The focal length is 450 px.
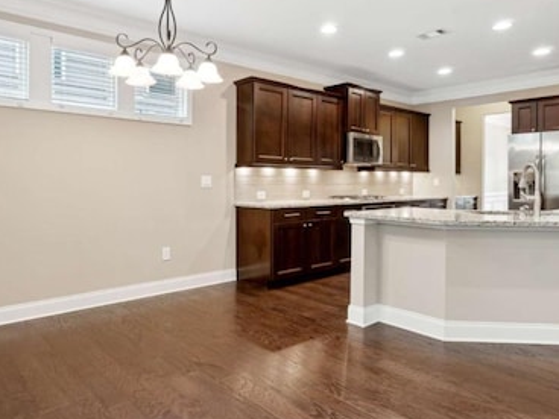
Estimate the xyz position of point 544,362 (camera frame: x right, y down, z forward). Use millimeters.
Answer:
(1679, 961, 3027)

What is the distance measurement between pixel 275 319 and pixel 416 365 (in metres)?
1.25

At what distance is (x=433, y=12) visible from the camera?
13.3 feet

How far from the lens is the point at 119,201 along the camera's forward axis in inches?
166

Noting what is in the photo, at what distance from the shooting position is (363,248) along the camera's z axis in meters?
3.70

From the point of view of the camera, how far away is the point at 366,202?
6.02 metres

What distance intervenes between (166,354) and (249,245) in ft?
7.01

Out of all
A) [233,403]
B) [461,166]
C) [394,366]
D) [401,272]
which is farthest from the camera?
[461,166]

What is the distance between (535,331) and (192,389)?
8.05 feet

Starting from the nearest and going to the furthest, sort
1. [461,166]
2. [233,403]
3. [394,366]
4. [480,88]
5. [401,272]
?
[233,403]
[394,366]
[401,272]
[480,88]
[461,166]

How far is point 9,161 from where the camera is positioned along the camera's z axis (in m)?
3.56

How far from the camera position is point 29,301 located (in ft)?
12.3

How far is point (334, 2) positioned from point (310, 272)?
287 cm

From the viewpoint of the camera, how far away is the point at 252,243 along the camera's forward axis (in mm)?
5032

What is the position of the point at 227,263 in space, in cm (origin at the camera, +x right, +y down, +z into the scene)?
(-60, 60, 516)

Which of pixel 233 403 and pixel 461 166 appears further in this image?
pixel 461 166

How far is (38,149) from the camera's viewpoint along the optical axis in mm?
3701

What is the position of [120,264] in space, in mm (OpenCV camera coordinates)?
(-1507, 516, 4266)

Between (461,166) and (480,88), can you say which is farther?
(461,166)

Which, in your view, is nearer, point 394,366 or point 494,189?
point 394,366

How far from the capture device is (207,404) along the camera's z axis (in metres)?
2.41

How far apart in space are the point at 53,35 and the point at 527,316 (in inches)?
172

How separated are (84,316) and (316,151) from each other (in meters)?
3.32
